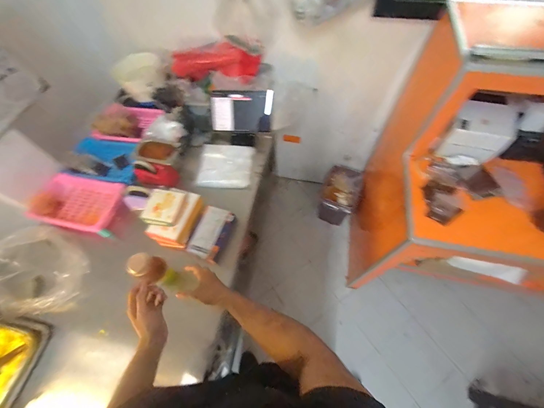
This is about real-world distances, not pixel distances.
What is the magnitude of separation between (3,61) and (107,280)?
759mm

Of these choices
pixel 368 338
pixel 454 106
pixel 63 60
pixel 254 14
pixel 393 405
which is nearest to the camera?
pixel 454 106

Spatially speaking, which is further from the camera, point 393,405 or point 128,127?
point 393,405

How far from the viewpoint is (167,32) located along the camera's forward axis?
98.5 cm

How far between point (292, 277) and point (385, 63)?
4.221 ft

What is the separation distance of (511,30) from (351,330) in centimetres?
172.8

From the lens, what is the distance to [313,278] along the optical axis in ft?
5.161

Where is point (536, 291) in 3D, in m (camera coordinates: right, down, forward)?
(1.420, 0.472, 1.279)

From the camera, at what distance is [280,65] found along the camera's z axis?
1.052 m

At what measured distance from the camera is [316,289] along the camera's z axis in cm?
154.2

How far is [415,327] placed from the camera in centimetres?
149.3

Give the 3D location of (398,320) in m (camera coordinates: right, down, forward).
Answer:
(0.822, 0.760, 1.552)

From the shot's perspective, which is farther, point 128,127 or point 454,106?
point 128,127

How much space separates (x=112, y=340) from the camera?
747 millimetres

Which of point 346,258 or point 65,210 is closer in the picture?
point 65,210

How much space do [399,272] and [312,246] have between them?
58.0 centimetres

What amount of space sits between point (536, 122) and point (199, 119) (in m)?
1.273

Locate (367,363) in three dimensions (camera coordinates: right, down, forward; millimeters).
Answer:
(606, 1015, 1519)

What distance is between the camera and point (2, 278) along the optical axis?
2.470ft

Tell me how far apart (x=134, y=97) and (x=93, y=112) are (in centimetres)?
18.3

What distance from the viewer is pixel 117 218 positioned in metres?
0.892

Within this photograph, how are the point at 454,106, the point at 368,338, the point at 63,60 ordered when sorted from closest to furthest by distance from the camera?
the point at 454,106 < the point at 63,60 < the point at 368,338

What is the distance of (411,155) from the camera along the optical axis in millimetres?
868
